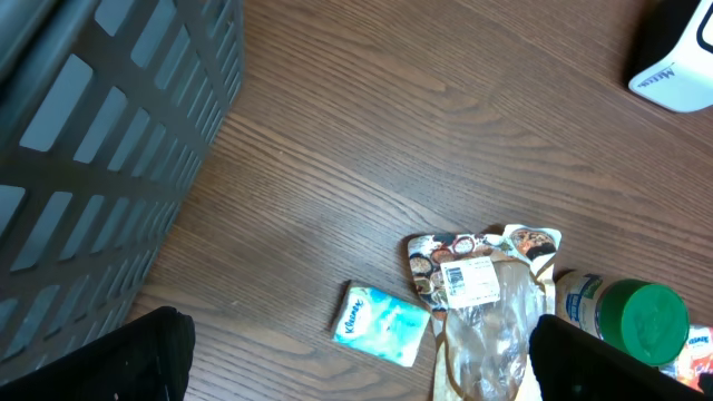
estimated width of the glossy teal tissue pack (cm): 5.2
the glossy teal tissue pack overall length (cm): 7.4
